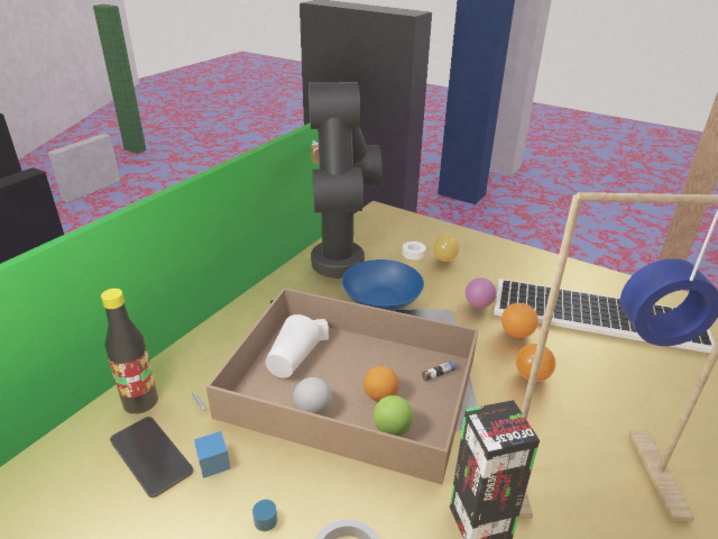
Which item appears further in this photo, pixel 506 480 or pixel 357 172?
pixel 357 172

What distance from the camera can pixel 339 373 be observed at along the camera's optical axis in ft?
3.504

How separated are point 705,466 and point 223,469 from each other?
76.0 centimetres

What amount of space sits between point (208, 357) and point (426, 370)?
42.1 centimetres

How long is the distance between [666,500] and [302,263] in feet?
2.900

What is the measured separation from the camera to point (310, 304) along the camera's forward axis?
3.829 feet

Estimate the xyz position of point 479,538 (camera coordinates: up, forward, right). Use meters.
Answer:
(-0.365, 0.774, 0.164)

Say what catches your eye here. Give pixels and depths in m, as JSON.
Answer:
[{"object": "phone", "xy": [152, 456], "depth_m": 0.897}, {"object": "box", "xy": [493, 471], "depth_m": 0.697}, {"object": "bottle", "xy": [128, 356], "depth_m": 0.914}, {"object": "cup", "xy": [292, 345], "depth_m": 1.033}]

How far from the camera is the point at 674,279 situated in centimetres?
69.8

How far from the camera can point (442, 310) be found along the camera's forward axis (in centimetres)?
124.1

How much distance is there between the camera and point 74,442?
92.7 centimetres

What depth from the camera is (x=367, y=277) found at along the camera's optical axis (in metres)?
1.312

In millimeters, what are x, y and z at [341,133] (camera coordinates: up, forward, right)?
(295, 1237, -38)

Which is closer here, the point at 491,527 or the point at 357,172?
the point at 491,527

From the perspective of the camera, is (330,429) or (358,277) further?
(358,277)

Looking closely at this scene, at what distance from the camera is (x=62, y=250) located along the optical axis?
1006mm

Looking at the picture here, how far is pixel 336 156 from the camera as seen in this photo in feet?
4.065

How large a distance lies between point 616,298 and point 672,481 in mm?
484
